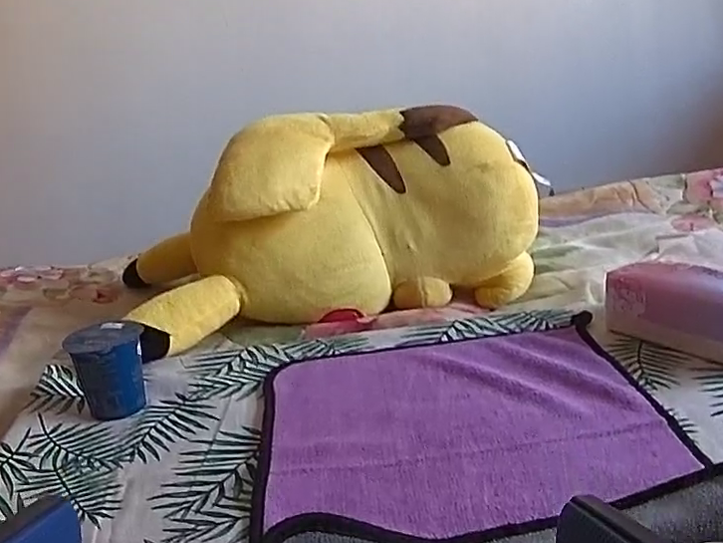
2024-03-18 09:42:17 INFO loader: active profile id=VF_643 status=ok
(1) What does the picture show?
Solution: A large plush toy lies face down on a patterned bed cover, with a cloth, a small cup and a pink package nearby.
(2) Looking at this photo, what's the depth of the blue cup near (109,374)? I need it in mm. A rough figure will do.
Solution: about 557 mm
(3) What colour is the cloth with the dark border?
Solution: The cloth is purple.
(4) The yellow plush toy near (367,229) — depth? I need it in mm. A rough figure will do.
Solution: about 755 mm
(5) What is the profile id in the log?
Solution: The profile id is VF_643.
